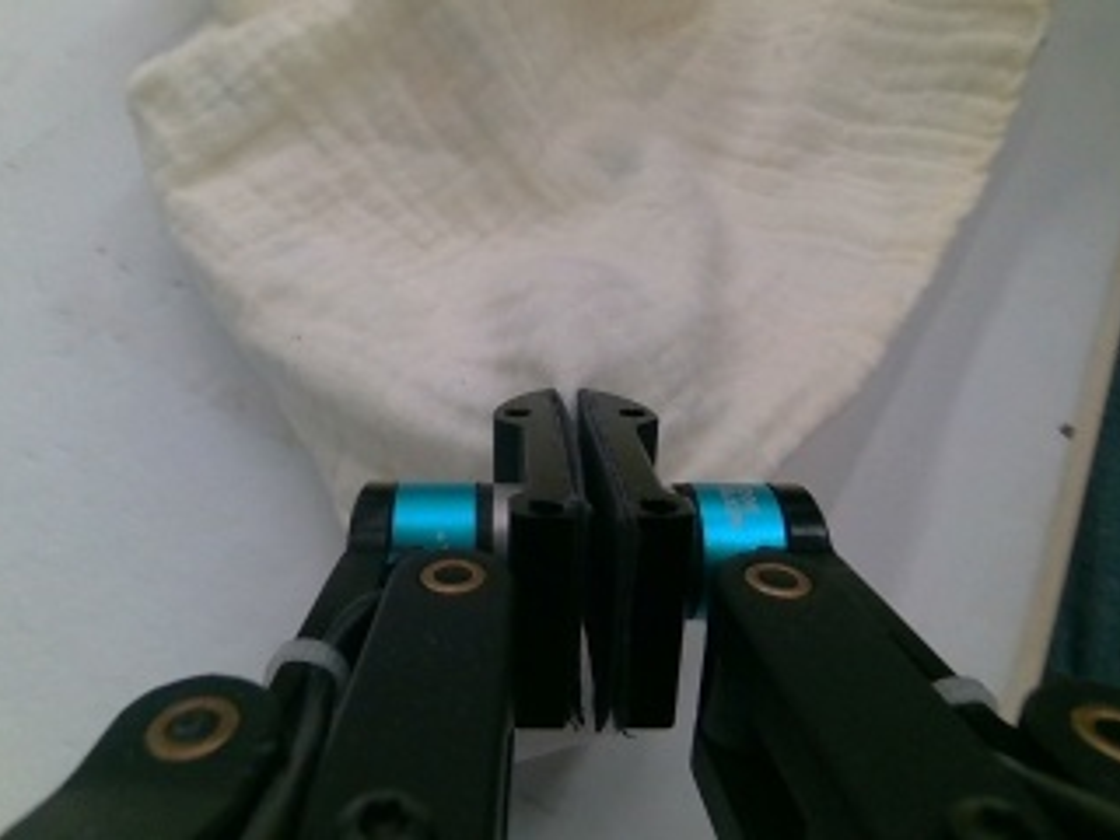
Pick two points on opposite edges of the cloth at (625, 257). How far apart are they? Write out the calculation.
Physical size ~ 17.1 cm
Edge pixels: (194, 257), (939, 257)
Apparent size = 939 - 194 = 745 px
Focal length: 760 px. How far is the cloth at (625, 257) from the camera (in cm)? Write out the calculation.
Distance from the camera = focal length * physical size / apparent size = 760 * 17.1 / 745 = 17.4 cm
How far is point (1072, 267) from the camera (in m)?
0.18
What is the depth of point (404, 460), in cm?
14.5
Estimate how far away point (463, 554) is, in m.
0.08
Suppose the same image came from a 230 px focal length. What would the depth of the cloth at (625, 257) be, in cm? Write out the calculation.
Distance from the camera = focal length * physical size / apparent size = 230 * 17.1 / 745 = 5.3 cm
